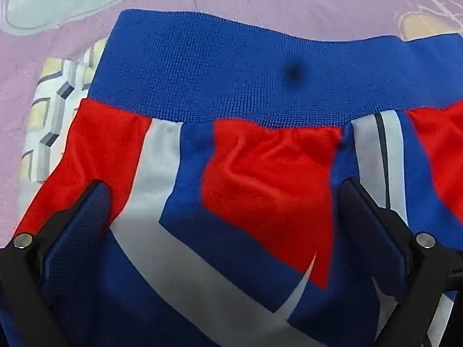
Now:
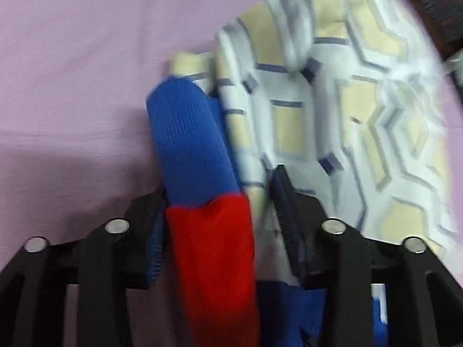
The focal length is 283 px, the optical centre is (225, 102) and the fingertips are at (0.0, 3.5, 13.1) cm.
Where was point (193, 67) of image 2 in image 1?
[54, 68]
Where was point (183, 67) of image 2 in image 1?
[47, 69]
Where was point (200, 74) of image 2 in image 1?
[58, 72]
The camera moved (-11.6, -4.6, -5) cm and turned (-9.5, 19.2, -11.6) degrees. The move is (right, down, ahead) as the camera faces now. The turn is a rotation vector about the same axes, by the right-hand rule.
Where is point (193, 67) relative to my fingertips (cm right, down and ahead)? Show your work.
In image 1: (54, 68)
Lens distortion: too large to triangulate
Depth: about 14.5 cm
Right of the camera = (x - centre x) * depth / focal length = (193 - 225) * 14.5 / 283 = -1.6 cm
Down from the camera = (y - centre y) * depth / focal length = (67 - 102) * 14.5 / 283 = -1.8 cm
Offset = (right, down, depth) - fingertips = (-1.6, -1.8, 14.5) - (0.0, 3.5, 13.1) = (-1.6, -5.3, 1.4) cm
Between the fingers? no
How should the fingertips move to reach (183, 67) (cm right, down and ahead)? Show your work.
In image 1: (47, 69)
Lens distortion: too large to triangulate
Depth: about 14.6 cm
Right of the camera = (x - centre x) * depth / focal length = (183 - 225) * 14.6 / 283 = -2.2 cm
Down from the camera = (y - centre y) * depth / focal length = (67 - 102) * 14.6 / 283 = -1.8 cm
Offset = (right, down, depth) - fingertips = (-2.2, -1.8, 14.6) - (0.0, 3.5, 13.1) = (-2.2, -5.3, 1.5) cm
Between the fingers? no
